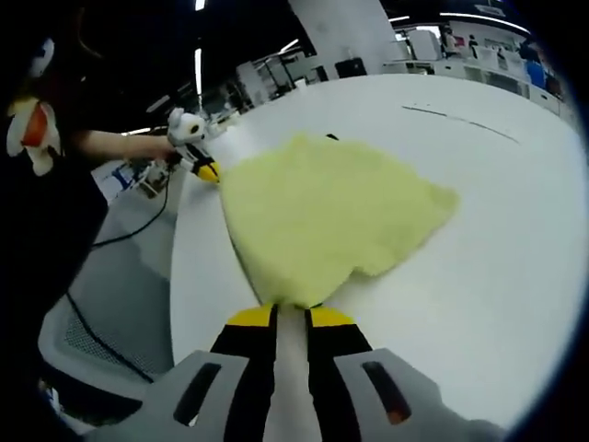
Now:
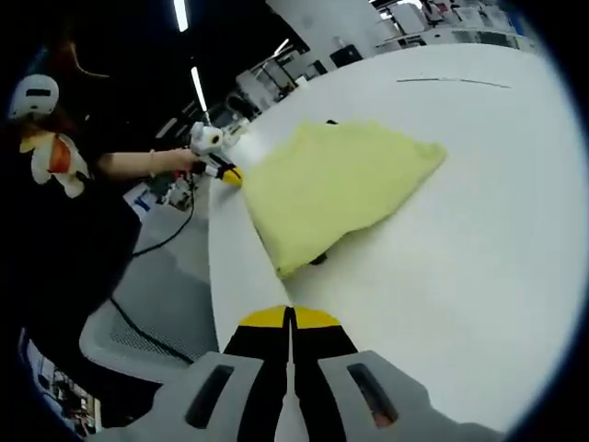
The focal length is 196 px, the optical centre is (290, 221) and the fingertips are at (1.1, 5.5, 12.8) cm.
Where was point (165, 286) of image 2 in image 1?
[125, 285]
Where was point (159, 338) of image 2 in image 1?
[115, 347]
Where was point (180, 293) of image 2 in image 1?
[142, 293]
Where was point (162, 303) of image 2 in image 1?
[120, 305]
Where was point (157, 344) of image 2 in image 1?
[113, 354]
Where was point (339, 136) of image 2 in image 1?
[338, 154]
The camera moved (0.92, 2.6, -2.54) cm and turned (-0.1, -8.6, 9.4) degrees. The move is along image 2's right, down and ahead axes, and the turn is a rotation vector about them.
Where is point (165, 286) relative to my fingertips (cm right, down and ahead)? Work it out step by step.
Match in image 1: (125, 285)
Lens distortion: too large to triangulate
Depth: about 25.5 cm
Right of the camera: about -20.3 cm
Down from the camera: about 10.6 cm
From the fingertips = (right, down, depth) - fingertips = (-20.3, 10.6, 25.5) - (1.1, 5.5, 12.8) = (-21.4, 5.1, 12.7) cm
Would closing now pinch that exact spot? no
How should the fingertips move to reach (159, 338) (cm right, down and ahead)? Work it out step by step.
Match in image 1: (115, 347)
Lens distortion: too large to triangulate
Depth: about 16.8 cm
Right of the camera: about -16.2 cm
Down from the camera: about 14.5 cm
From the fingertips = (right, down, depth) - fingertips = (-16.2, 14.5, 16.8) - (1.1, 5.5, 12.8) = (-17.3, 9.0, 4.0) cm
Would closing now pinch that exact spot? no
